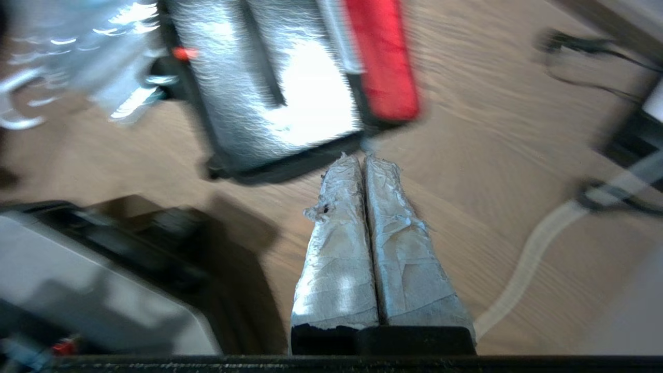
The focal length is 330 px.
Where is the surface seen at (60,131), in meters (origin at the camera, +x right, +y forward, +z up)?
(-0.510, 0.615, 0.106)

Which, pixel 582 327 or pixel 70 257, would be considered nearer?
pixel 70 257

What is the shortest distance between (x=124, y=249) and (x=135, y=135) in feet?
0.994

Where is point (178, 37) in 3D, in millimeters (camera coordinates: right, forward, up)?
(-196, 418, 192)

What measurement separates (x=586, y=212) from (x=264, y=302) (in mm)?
626

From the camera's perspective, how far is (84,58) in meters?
0.572

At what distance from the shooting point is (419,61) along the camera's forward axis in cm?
57.4

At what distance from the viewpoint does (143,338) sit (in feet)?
1.225

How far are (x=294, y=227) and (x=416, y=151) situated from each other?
0.868ft

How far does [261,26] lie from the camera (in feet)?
1.339

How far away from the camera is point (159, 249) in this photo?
425mm

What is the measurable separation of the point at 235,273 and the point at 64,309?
0.961ft

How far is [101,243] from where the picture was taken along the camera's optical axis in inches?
14.90

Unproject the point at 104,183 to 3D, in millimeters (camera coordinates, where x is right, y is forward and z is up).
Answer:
(-434, 626, 9)

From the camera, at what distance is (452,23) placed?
1.841ft

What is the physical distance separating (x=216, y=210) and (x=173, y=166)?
0.114 m

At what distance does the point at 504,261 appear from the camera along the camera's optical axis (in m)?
0.621

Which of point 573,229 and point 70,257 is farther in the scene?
point 573,229

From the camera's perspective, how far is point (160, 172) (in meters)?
0.619

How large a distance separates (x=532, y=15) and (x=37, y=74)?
878 mm
